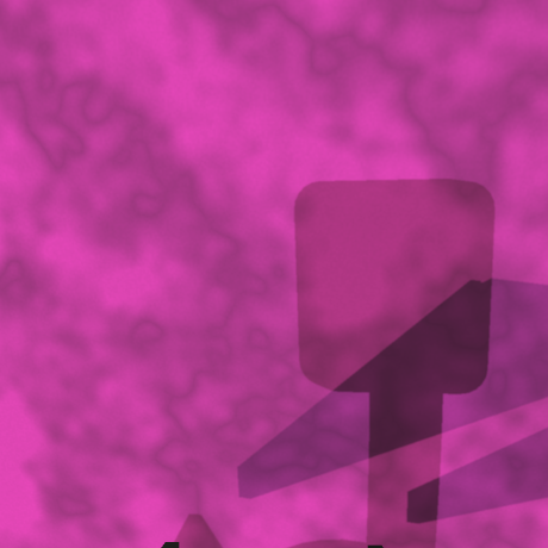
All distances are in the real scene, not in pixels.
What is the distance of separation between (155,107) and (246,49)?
2.2 cm

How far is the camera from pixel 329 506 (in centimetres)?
15.0

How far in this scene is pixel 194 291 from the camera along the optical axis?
138 mm

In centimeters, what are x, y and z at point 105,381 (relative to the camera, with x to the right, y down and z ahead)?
(-4.0, 2.5, 14.8)

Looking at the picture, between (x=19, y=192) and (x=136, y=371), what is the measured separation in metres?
0.048

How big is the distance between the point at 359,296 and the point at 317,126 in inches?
1.45

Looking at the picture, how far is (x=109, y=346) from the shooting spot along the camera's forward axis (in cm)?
14.5

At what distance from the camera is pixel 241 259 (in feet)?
0.442

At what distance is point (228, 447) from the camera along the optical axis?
0.489ft

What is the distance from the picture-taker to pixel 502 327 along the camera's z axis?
0.131 m

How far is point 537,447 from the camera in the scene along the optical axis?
138mm

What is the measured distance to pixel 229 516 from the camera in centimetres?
15.5

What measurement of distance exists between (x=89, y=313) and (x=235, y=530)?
0.212 feet

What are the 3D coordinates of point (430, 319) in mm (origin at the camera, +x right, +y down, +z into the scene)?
(34, 10, 133)

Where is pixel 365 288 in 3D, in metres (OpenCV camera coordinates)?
(0.020, 0.003, 0.133)

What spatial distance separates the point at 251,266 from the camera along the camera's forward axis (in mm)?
135

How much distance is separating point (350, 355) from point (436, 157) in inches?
1.83

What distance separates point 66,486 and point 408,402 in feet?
0.290
